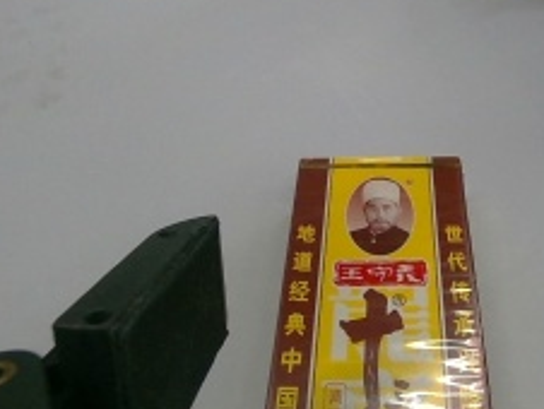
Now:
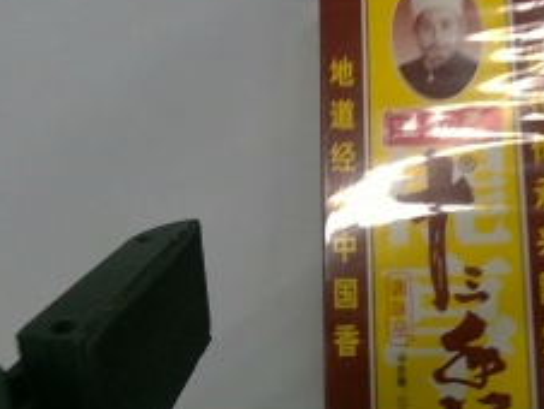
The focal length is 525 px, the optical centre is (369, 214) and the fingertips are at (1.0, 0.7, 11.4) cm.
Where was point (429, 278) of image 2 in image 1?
[362, 388]
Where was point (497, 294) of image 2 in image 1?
[421, 405]
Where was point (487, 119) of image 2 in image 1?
[415, 269]
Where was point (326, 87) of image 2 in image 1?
[292, 242]
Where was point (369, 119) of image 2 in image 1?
[323, 265]
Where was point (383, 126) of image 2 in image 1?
[334, 271]
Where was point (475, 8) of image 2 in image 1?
[408, 199]
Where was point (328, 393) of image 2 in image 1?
out of view
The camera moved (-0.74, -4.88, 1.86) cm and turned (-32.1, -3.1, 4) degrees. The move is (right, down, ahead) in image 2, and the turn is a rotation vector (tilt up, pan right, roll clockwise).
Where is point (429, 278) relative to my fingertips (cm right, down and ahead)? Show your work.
In image 1: (362, 388)
Lens distortion: small
With the camera's turn undone = (362, 388) rotated by (32.1, 3.1, -4) degrees = (392, 85)
Parallax in y = 85 - 278 = -193 px
Pixels from centre = 85 - 214 = -129 px
Depth = (focal length * move down - pixels from centre * move ahead) / parallax = (525 * (-4.88) - (-129) * 1.86) / (-193) = (-2562 - (-239.94)) / (-193) = -2322.06 / (-193) = 12.0 cm
Right of the camera = (x - centre x) * depth / focal length = (429 - 369) * 12.0 / 525 = 1.4 cm
Down from the camera = (y - centre y) * depth / focal length = (278 - 214) * 12.0 / 525 = 1.5 cm
Offset = (right, down, depth) - fingertips = (1.4, 1.5, 12.0) - (1.0, 0.7, 11.4) = (0.4, 0.8, 0.6) cm
Is that point where the fingertips would close? yes
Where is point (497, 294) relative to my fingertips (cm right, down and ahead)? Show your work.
In image 1: (421, 405)
Lens distortion: small
With the camera's turn undone = (421, 405) rotated by (32.1, 3.1, -4) degrees = (451, 97)
Parallax in y = 97 - 294 = -197 px
Pixels from centre = 97 - 214 = -117 px
Depth = (focal length * move down - pixels from centre * move ahead) / parallax = (525 * (-4.88) - (-117) * 1.86) / (-197) = (-2562 - (-217.62)) / (-197) = -2344.38 / (-197) = 11.9 cm
Right of the camera = (x - centre x) * depth / focal length = (497 - 369) * 11.9 / 525 = 2.9 cm
Down from the camera = (y - centre y) * depth / focal length = (294 - 214) * 11.9 / 525 = 1.8 cm
Offset = (right, down, depth) - fingertips = (2.9, 1.8, 11.9) - (1.0, 0.7, 11.4) = (1.9, 1.1, 0.5) cm
Is that point where the fingertips would close? maybe
